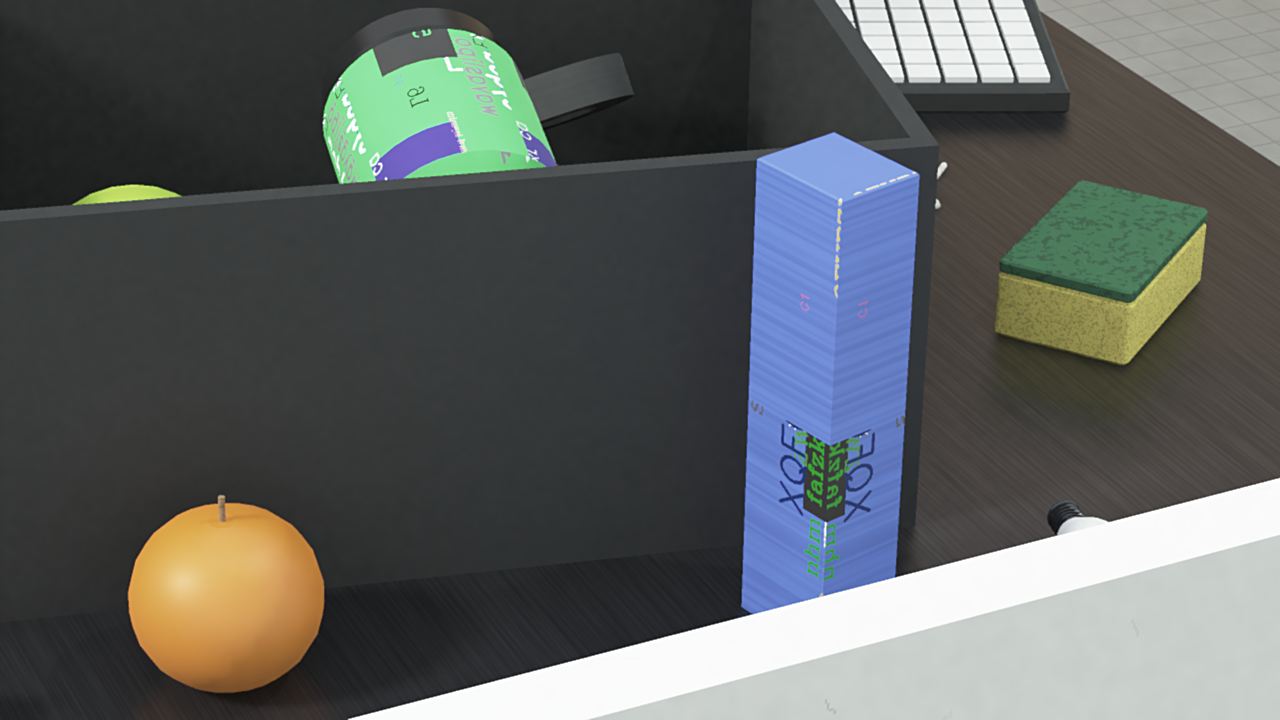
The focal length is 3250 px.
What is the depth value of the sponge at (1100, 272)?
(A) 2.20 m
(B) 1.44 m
B

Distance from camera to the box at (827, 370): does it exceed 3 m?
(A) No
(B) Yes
A

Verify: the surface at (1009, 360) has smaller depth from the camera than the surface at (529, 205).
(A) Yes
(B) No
B

